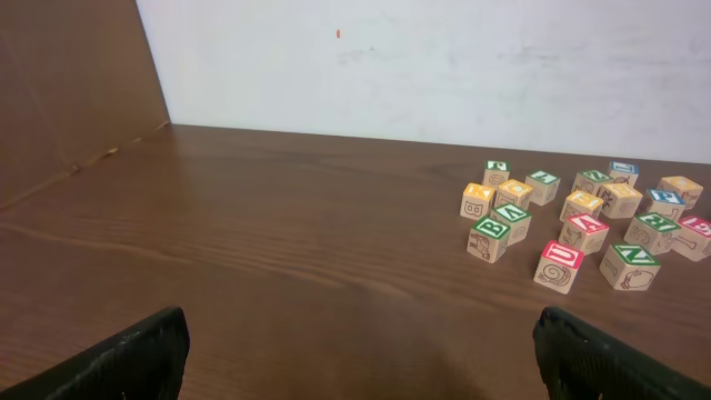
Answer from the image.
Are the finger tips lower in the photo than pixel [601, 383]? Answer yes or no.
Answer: No
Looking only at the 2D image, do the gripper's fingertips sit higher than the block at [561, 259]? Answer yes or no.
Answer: No
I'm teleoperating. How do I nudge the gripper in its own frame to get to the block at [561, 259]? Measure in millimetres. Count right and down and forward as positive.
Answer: [178, 112, 189]
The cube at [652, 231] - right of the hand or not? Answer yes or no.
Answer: Yes
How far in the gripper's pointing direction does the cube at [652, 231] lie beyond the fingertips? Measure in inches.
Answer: 9.1
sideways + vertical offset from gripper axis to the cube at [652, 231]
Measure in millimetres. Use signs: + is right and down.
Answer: [289, 110]
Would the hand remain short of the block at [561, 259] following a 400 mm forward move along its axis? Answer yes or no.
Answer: No
